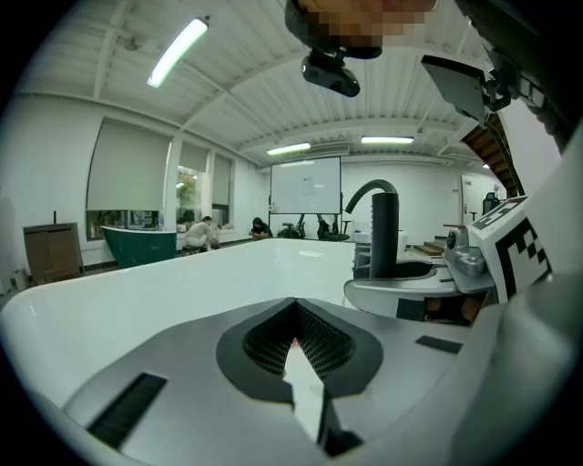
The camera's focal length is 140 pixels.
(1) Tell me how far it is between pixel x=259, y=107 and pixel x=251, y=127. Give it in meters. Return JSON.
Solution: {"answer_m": 0.68}
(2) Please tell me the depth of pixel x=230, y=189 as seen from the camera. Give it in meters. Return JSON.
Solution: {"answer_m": 3.63}
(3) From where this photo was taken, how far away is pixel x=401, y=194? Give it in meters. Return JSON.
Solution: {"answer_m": 3.10}
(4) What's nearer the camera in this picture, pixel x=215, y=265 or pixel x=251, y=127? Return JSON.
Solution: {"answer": "pixel x=215, y=265"}
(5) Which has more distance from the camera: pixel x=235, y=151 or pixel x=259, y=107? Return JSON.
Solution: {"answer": "pixel x=235, y=151"}
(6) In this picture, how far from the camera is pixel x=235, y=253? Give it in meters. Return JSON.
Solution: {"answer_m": 0.71}
